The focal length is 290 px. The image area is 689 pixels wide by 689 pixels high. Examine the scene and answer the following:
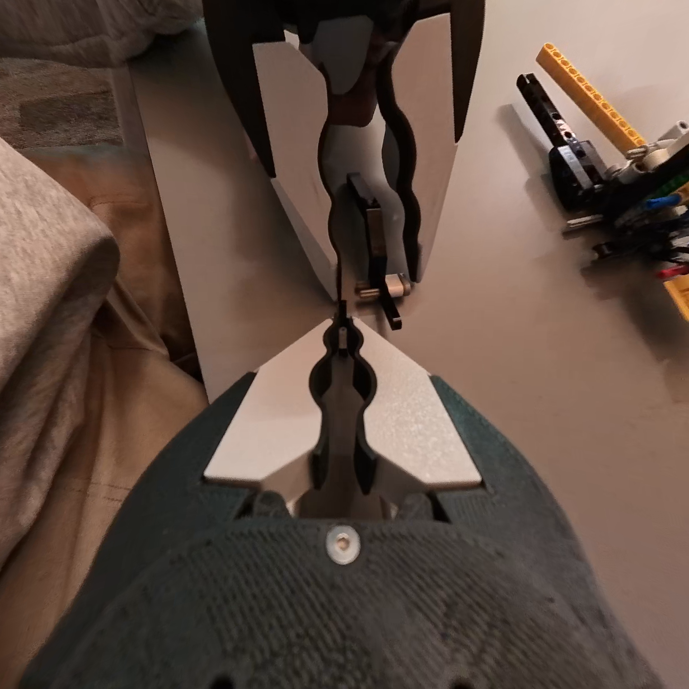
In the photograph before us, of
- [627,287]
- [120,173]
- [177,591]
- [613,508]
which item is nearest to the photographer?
[177,591]

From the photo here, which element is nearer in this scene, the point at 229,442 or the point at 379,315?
the point at 229,442

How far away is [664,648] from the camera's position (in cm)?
12.5

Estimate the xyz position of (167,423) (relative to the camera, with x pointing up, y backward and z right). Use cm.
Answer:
(-5.0, -18.3, -11.2)

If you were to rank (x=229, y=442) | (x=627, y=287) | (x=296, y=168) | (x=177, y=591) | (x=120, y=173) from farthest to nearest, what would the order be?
(x=120, y=173), (x=627, y=287), (x=296, y=168), (x=229, y=442), (x=177, y=591)

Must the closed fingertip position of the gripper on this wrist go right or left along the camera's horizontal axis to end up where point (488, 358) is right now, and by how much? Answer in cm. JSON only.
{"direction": "right", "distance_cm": 7.8}

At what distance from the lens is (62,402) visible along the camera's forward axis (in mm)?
153

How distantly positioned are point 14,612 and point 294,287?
0.678ft

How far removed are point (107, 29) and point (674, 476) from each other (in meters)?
0.409

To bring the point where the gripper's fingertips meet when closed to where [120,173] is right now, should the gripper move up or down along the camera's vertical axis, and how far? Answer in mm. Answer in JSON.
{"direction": "up", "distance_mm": 118}

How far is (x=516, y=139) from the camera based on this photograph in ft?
0.661

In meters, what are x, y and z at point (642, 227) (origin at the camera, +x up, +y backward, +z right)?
(0.064, -0.158, 0.163)

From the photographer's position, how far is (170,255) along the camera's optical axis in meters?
0.230

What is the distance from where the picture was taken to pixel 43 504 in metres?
0.153

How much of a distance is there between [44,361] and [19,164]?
0.314ft

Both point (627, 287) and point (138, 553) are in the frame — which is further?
point (627, 287)

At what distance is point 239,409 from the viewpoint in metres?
0.081

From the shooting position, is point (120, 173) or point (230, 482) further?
point (120, 173)

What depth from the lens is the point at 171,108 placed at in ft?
0.623

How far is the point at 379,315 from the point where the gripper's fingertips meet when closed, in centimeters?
2.1

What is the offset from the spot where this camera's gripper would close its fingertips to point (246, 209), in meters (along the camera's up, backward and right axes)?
(0.066, -0.020, -0.059)

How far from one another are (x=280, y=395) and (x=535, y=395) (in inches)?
5.44

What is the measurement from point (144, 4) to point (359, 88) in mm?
145

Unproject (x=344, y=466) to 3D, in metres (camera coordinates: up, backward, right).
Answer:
(-0.059, -0.138, 0.000)

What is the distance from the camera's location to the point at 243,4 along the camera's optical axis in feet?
0.315

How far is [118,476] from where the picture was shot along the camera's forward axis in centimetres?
16.4

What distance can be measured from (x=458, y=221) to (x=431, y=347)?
0.085m
